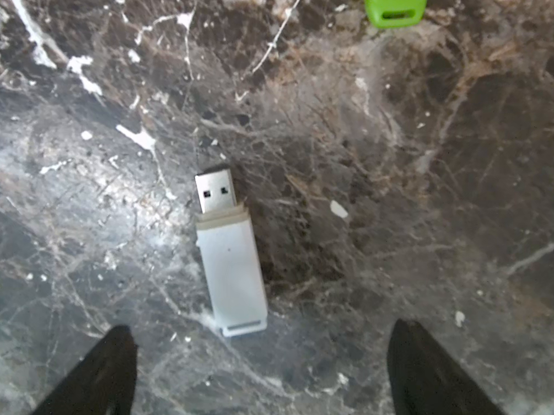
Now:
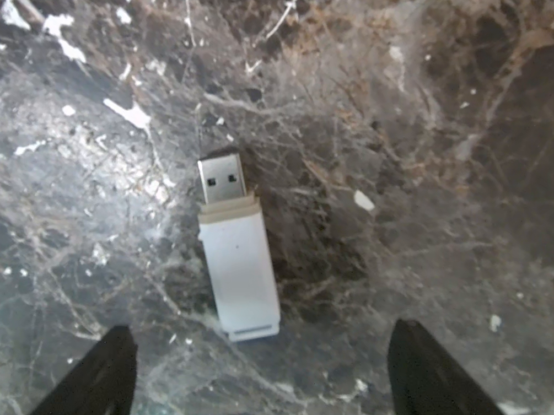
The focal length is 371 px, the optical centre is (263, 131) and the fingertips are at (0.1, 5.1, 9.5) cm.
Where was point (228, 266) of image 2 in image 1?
[222, 269]
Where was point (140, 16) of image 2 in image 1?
[147, 56]
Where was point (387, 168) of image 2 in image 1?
[357, 181]
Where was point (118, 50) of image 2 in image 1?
[129, 84]
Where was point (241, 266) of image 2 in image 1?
[232, 268]
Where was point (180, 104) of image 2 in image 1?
[180, 129]
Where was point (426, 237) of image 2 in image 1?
[394, 241]
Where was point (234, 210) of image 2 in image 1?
[226, 218]
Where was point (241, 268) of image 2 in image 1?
[233, 271]
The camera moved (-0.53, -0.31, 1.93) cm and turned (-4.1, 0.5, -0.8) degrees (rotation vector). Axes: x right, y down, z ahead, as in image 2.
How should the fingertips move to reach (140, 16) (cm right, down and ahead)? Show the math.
Match in image 1: (147, 56)
Lens distortion: small, but non-square pixels can throw off triangulation
Depth ~ 10.5 cm
Right of the camera ~ -3.5 cm
Down from the camera ~ -3.0 cm
Offset = (right, down, depth) - fingertips = (-3.5, -3.0, 10.5) - (0.1, 5.1, 9.5) = (-3.6, -8.1, 1.0) cm
If I closed now, would that point be between the fingertips? no
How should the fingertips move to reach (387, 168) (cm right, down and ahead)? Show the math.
Match in image 1: (357, 181)
Lens distortion: small
Without the rotation = (357, 181) rotated by (4.1, -0.5, 0.8) degrees = (352, 155)
Parallax in x = 352 - 387 = -35 px
Pixels from centre = 352 - 263 = 89 px
Depth = (focal length * move right - pixels from centre * move ahead) / parallax = (371 * (-0.53) - 89 * 1.93) / (-35) = (-196.63 - 171.77) / (-35) = -368.4 / (-35) = 10.5 cm
Right of the camera = (x - centre x) * depth / focal length = (387 - 263) * 10.5 / 371 = 3.5 cm
Down from the camera = (y - centre y) * depth / focal length = (168 - 131) * 10.5 / 371 = 1.0 cm
Offset = (right, down, depth) - fingertips = (3.5, 1.0, 10.5) - (0.1, 5.1, 9.5) = (3.4, -4.1, 1.0) cm
If I closed now, would that point be between the fingertips? no
